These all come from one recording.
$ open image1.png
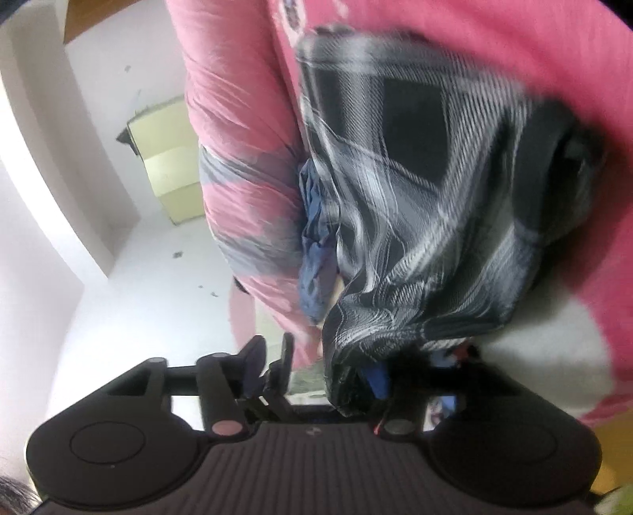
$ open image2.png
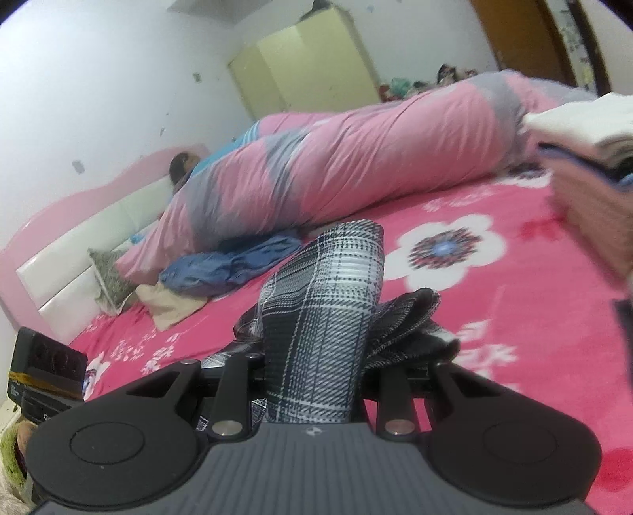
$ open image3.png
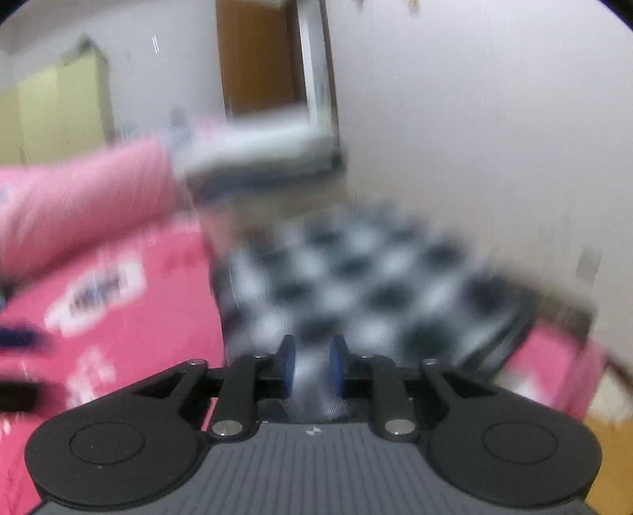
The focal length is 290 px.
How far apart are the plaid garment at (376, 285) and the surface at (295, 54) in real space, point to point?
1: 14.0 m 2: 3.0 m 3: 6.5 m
2: 3.0 m
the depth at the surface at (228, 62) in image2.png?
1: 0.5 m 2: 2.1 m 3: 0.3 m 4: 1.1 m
2: 2.1 m
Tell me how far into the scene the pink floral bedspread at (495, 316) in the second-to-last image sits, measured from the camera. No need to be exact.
0.3 m
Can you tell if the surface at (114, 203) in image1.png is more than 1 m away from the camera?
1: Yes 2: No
1: Yes
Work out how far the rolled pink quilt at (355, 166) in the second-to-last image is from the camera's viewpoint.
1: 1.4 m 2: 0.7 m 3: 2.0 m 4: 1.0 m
2: 0.7 m
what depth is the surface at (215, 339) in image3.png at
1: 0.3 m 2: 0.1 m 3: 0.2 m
1: 0.3 m
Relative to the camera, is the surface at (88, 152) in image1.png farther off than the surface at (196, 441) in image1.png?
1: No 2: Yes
2: Yes
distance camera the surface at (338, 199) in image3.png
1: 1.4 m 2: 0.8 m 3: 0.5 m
3: 0.5 m
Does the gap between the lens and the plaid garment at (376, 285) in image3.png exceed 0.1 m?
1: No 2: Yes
2: Yes
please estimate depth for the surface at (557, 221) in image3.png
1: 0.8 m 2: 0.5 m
1: 0.8 m
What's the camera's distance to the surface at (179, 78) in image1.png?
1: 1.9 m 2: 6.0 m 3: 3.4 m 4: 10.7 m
1: 1.9 m
